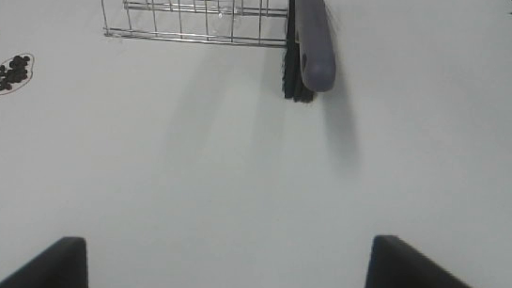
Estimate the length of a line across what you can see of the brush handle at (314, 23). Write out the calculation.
True span ~ 3.1 cm
Endpoints: (295, 26), (328, 22)
Span in pixels = sqrt((328 - 295)**2 + (26 - 22)**2) = 33 px
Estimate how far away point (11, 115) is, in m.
0.558
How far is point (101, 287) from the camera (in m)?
0.400
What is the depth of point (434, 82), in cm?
58.1
